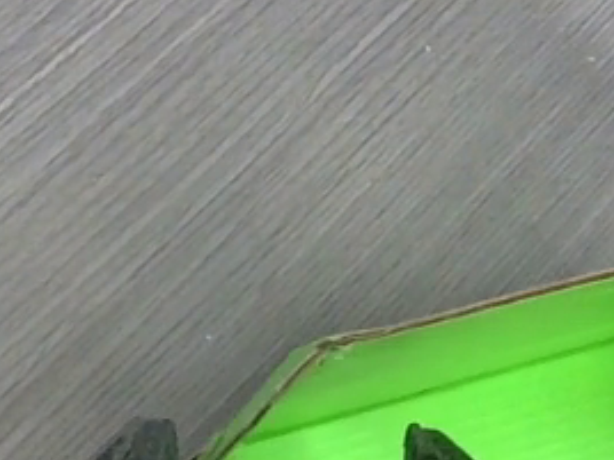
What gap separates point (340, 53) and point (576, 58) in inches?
2.93

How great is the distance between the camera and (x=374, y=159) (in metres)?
0.26

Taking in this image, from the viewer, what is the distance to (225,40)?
25.5cm

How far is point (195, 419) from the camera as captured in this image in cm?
22.9

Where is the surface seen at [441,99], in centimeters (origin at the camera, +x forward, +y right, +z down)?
(26.6, 3.9, -3.7)

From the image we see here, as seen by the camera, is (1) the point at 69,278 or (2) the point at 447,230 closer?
(1) the point at 69,278

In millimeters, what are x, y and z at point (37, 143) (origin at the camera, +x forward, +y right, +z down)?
(236, -70, -22)

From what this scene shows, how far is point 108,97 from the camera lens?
244 mm

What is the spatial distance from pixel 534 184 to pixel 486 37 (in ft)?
0.15

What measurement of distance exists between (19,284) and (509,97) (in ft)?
0.49

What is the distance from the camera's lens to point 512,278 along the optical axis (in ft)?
0.85

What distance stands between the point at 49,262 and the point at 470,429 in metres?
0.12

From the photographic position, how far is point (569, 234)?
10.47 inches

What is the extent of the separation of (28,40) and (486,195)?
13.3cm

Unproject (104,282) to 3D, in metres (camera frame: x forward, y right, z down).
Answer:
(0.232, -0.052, 0.014)

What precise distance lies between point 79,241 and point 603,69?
0.542ft

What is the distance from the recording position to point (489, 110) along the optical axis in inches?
10.58

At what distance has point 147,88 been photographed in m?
0.25

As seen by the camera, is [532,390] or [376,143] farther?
[376,143]

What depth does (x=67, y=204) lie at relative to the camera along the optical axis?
0.23 metres

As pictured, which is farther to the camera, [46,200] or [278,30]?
[278,30]
